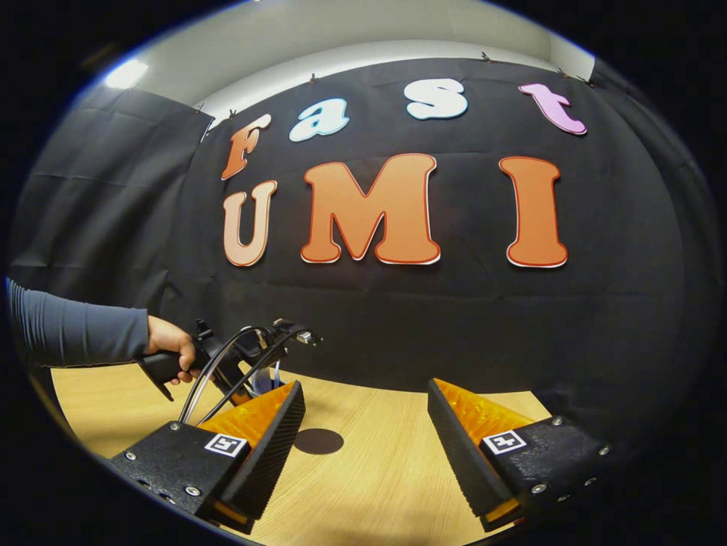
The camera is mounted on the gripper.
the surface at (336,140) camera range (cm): 60.5
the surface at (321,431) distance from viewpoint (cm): 36.9
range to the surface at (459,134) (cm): 47.4
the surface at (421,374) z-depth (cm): 54.2
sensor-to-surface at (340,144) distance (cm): 59.9
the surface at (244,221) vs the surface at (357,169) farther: surface at (244,221)
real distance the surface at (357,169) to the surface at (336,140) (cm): 15.1
